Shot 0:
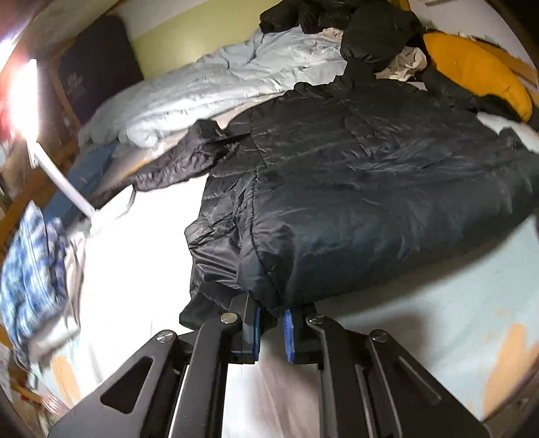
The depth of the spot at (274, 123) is 14.4 inches.
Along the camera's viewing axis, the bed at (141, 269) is 8.9 inches out.
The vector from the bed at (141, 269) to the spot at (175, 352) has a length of 8.2 inches.
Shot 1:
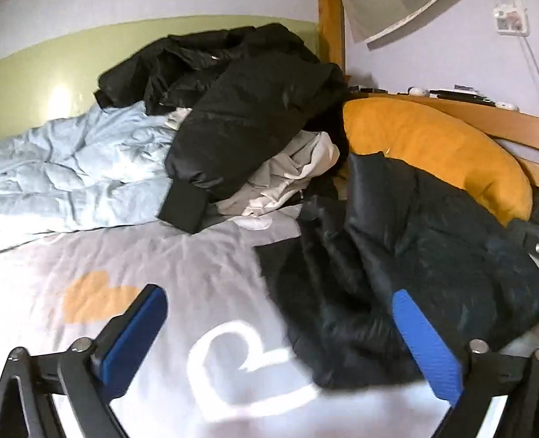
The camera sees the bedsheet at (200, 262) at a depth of 15.8 inches.
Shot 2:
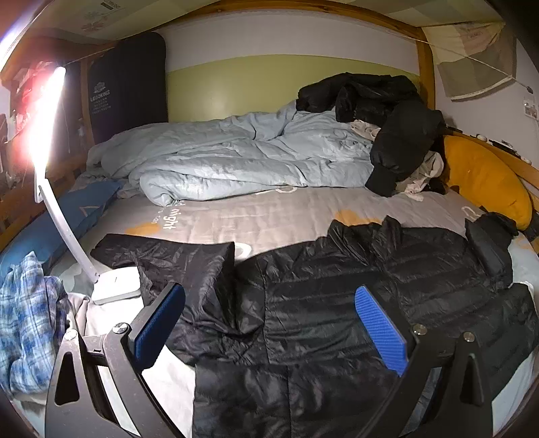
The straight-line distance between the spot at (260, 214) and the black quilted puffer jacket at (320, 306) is 12.8 inches.
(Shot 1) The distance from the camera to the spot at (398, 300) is 4.1 inches.
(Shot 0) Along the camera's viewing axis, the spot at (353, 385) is 1.7 inches out.
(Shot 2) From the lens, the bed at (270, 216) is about 21.2 inches away.
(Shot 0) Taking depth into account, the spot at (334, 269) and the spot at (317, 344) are 1.8 inches apart.
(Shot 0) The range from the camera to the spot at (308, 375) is 4.5 inches.
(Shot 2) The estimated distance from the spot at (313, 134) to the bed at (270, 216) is 17.4 inches.
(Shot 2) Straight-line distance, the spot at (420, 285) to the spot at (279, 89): 37.7 inches.
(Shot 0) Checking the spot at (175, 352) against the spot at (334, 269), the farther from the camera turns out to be the spot at (334, 269).
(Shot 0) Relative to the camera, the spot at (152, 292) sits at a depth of 7.8 inches.
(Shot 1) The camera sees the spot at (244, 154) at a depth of 20.0 inches.
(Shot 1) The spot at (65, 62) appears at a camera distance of 23.8 inches.
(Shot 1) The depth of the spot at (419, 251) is 7.7 inches.
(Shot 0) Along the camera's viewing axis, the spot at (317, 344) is 2.7 inches out.
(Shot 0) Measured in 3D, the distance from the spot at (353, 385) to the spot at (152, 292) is 8.7 inches.
